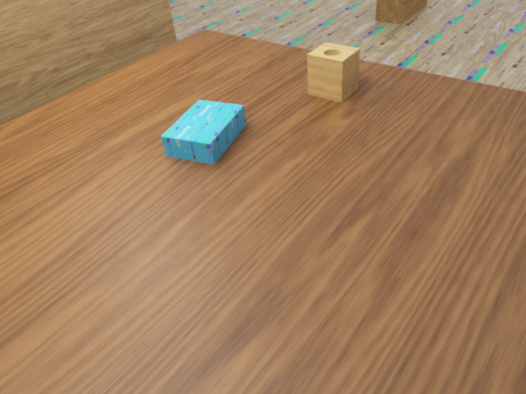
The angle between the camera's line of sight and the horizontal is 39 degrees.
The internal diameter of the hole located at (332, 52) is 3 cm.
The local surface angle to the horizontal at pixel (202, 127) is 0 degrees.
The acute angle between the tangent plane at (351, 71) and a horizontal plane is 90 degrees.
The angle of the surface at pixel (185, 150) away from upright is 0 degrees.
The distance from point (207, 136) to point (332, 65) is 26 cm.
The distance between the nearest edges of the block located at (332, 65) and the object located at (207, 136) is 15 cm.
